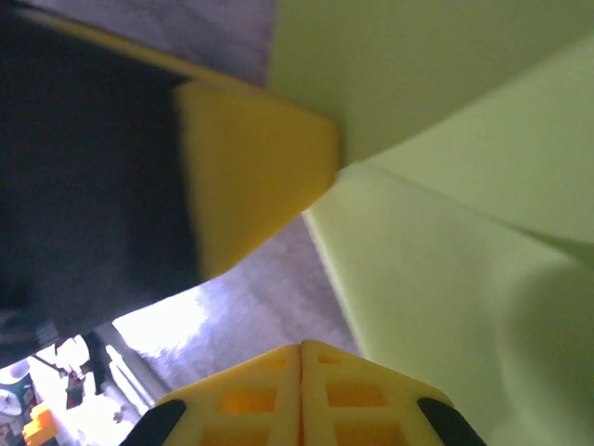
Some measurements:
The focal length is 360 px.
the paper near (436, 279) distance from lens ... 79 millimeters.
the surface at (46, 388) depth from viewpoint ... 615 millimeters.
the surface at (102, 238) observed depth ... 62 millimeters.
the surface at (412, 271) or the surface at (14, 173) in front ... The surface at (14, 173).
